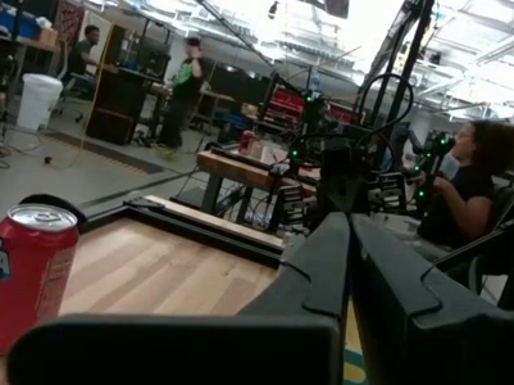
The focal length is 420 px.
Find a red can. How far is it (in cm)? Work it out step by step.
Location: (31, 256)
Endpoints: (4, 353), (44, 205)
Size in pixels = √((44 − 4)² + (353 − 205)²) = 153 px
Actual size ≈ 13.3 cm
Distance from the camera = focal length × actual size ÷ size in pixels = 420 × 13.3 ÷ 153 = 36.5 cm
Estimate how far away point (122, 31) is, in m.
5.251
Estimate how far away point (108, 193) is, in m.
3.565
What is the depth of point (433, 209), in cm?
203.7
